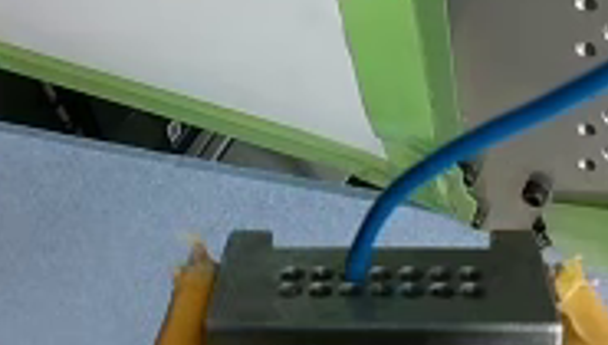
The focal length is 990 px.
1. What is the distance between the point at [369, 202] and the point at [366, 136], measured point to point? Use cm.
The direct distance between the point at [369, 202] and the point at [366, 136] works out to 4.1 cm.
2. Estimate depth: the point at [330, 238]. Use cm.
The distance between the lens and the point at [330, 238] is 48.5 cm.
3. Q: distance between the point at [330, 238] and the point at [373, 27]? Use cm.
Measured in 3D, the distance from the point at [330, 238] to the point at [373, 27] is 14.6 cm.
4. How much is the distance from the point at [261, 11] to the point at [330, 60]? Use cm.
As the crow flies, the point at [261, 11] to the point at [330, 60] is 3.4 cm.
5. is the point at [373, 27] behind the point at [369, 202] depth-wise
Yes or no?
no
